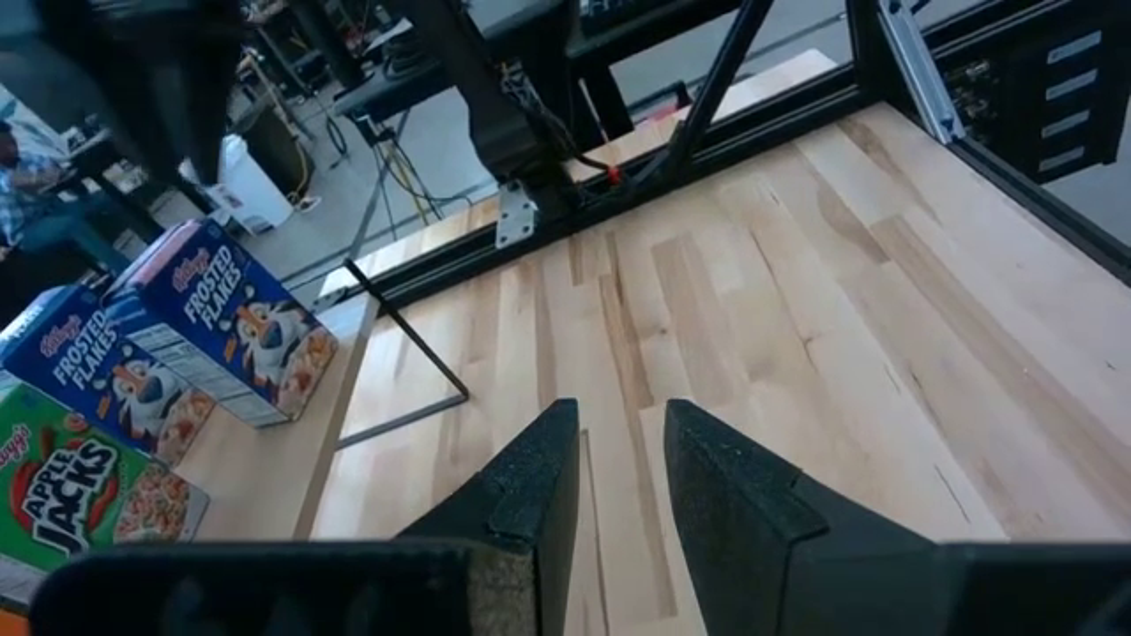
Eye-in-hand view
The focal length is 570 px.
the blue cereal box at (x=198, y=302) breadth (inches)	3.1
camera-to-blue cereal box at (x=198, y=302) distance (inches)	13.0
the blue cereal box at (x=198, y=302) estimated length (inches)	5.0
